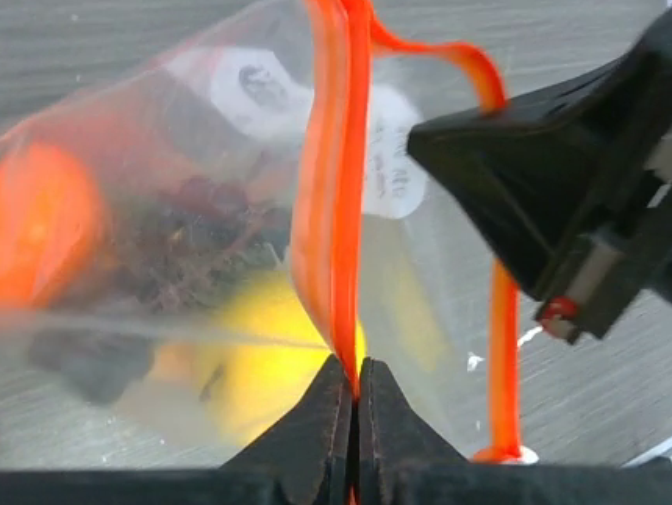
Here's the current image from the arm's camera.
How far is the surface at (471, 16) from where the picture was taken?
approx. 0.522 m
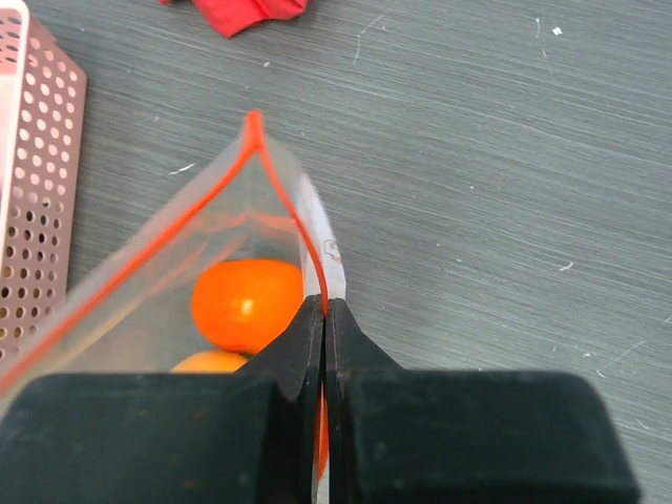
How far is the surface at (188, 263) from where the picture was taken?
approx. 0.368 m
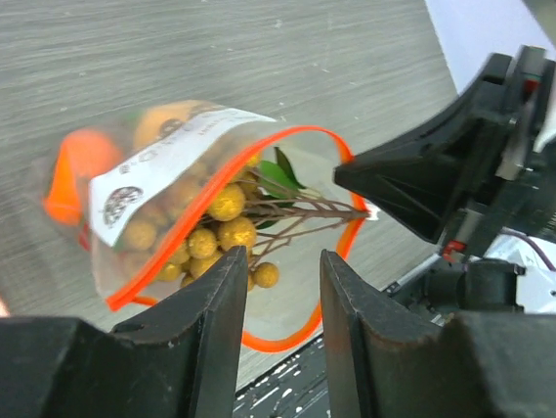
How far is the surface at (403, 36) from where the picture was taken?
approx. 0.635 m
